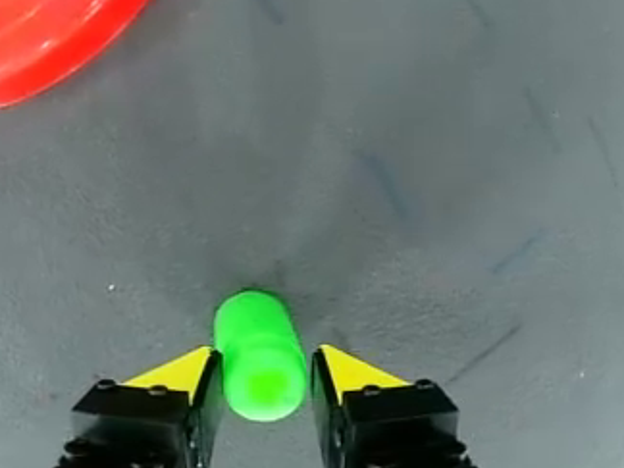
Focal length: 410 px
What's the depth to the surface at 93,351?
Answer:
149 mm.
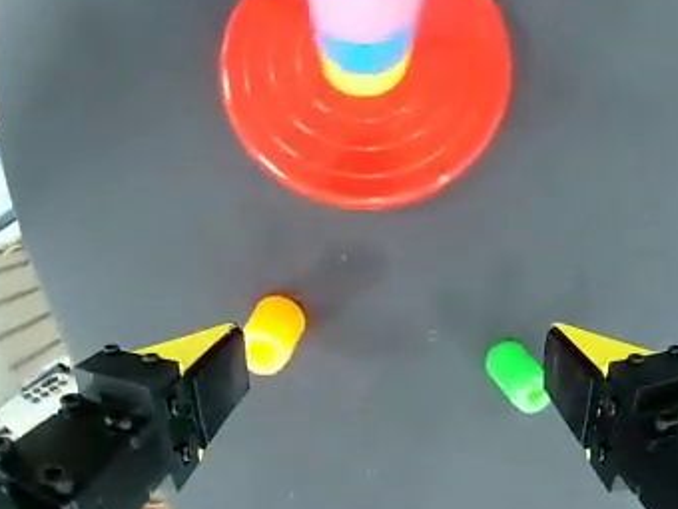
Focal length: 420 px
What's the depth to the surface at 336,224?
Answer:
253 mm.
